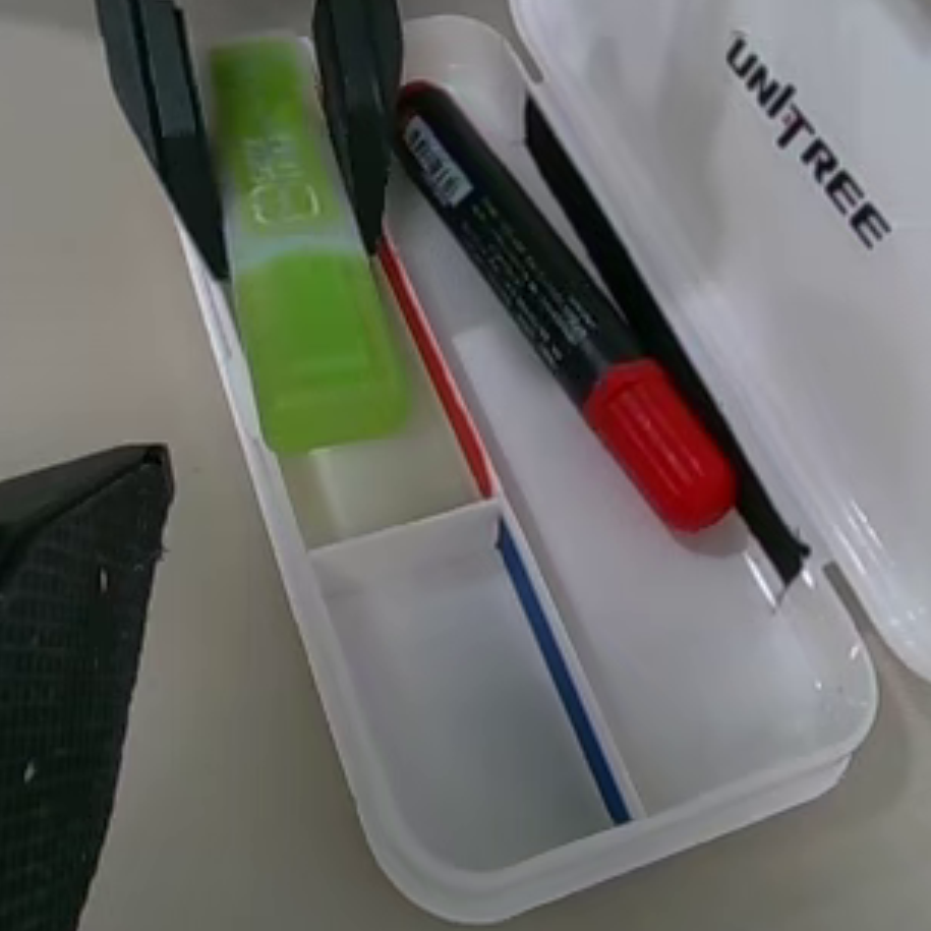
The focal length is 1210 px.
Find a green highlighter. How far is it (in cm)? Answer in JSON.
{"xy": [325, 364], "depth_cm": 22.1}
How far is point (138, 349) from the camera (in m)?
0.255
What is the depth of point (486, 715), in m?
0.210
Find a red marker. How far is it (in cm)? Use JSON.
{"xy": [621, 392], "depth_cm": 23.5}
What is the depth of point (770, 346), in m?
0.233
